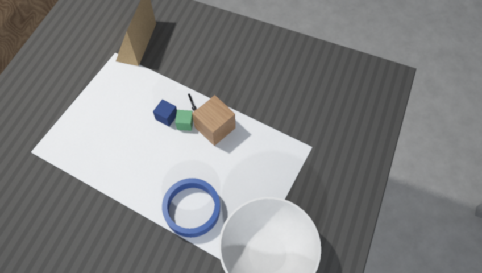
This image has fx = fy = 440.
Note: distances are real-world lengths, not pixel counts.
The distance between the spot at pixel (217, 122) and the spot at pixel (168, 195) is 15 cm.
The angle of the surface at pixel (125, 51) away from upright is 0°.
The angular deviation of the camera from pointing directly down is 27°.
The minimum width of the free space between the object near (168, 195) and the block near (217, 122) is 7 cm.
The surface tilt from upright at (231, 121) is 0°.
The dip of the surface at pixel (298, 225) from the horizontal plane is 58°.
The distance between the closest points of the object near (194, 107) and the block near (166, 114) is 3 cm.
